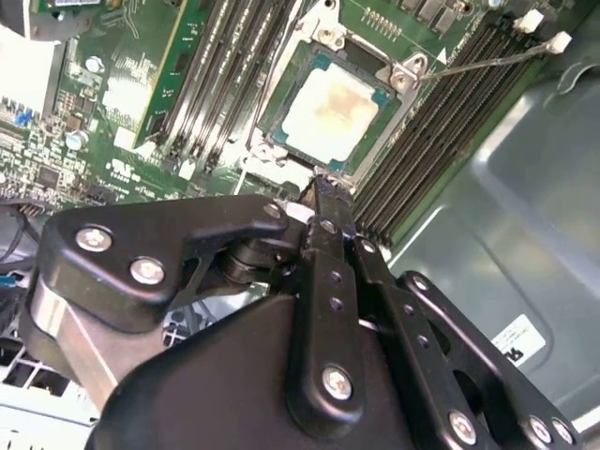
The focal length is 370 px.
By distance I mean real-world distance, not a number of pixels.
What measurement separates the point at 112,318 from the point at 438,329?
0.08 m

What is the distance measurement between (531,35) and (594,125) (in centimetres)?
5.2

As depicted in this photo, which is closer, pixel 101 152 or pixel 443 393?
pixel 443 393

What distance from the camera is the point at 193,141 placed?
0.694ft

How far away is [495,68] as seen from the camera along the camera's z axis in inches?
7.72

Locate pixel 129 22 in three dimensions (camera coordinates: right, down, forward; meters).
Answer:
(-0.083, -0.099, 0.182)

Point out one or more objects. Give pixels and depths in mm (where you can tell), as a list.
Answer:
- cpu (330,114): 202 mm
- thin wire locking lever (487,61)

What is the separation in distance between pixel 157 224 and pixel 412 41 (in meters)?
0.17

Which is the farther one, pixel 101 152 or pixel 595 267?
pixel 101 152

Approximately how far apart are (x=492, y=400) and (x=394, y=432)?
0.04 metres

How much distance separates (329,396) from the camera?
59mm

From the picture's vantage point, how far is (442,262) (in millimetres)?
216

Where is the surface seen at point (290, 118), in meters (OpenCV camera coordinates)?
(-0.004, -0.057, 0.202)

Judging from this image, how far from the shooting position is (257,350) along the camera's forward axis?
0.07 m

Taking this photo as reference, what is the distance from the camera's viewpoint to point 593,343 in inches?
5.10

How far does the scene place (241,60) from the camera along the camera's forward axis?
0.626 feet

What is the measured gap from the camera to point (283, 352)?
0.233ft

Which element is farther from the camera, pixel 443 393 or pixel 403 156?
pixel 403 156
